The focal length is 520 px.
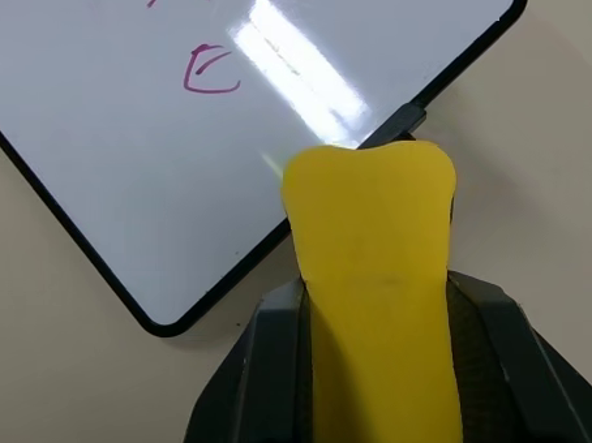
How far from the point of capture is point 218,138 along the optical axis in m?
0.208

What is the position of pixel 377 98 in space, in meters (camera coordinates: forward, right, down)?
(0.196, 0.031, -0.047)

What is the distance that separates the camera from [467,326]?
79mm

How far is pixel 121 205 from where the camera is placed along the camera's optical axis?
0.697 feet

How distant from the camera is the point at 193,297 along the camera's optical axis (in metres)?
0.203

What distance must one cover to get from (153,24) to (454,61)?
12.3cm

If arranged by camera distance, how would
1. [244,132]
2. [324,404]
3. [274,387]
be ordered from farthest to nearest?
[244,132]
[324,404]
[274,387]

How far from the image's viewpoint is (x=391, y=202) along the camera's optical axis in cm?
9.8

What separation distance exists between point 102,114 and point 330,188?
0.152 meters

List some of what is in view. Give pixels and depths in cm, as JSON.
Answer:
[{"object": "drawings", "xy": [191, 69], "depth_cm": 21.4}]

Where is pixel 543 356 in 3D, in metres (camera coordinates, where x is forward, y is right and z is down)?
(0.066, 0.033, 0.018)

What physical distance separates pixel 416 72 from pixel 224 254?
0.329 ft

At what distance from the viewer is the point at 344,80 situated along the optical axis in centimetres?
19.9

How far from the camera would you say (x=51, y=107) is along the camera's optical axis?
22.4 centimetres

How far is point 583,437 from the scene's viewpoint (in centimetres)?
5.8

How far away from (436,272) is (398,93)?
0.388 feet

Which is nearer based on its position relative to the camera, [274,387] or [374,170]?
[274,387]

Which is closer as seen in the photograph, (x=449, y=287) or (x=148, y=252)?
(x=449, y=287)
